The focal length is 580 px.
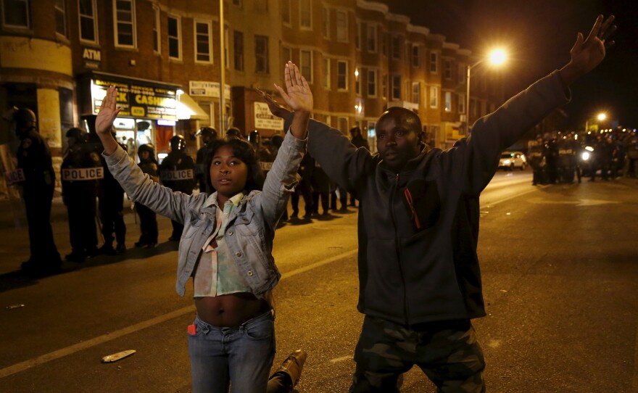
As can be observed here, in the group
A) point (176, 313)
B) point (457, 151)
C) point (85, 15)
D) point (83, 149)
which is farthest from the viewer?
point (85, 15)

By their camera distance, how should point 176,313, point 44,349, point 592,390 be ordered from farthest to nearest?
point 176,313
point 44,349
point 592,390

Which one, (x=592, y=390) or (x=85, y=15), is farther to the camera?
(x=85, y=15)

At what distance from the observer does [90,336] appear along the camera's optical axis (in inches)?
210

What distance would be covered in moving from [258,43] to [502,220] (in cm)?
2054

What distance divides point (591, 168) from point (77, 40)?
22.9 metres

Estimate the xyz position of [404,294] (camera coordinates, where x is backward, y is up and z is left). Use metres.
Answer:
(-2.72, -0.46, -0.40)

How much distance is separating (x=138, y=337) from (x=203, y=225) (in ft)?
9.30

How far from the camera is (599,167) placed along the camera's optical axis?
26953 millimetres

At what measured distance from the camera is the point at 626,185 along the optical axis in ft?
76.9

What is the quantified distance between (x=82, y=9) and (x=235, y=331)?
69.5 ft

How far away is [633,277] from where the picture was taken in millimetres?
7379

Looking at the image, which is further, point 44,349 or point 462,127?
point 462,127

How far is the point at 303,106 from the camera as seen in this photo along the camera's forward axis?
8.85 ft

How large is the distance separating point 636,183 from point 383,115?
25.6m

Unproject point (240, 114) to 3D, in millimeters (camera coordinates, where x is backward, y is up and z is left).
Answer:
(-29281, 4148, 4001)

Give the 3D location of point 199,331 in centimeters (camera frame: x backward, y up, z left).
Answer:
(-282, -66, 59)

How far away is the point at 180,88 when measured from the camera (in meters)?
24.9

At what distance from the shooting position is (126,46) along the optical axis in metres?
22.3

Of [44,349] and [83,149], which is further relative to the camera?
[83,149]

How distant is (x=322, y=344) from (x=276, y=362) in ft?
1.55

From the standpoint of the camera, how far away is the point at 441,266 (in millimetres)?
2666

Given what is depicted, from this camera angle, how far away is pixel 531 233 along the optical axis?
11.1 metres
